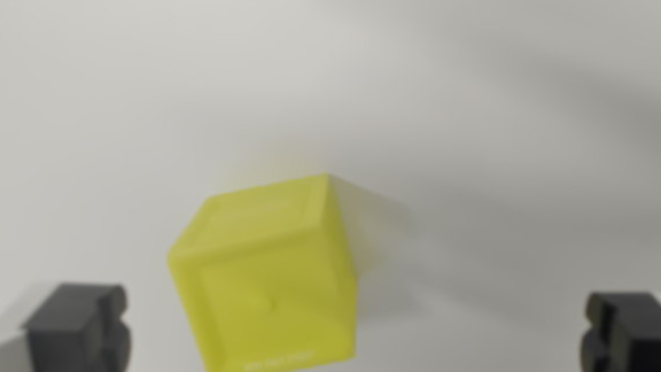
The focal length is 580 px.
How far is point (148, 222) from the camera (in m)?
0.251
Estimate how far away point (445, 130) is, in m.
0.239
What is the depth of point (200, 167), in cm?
24.4
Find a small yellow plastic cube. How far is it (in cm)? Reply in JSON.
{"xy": [262, 263], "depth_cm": 20.0}
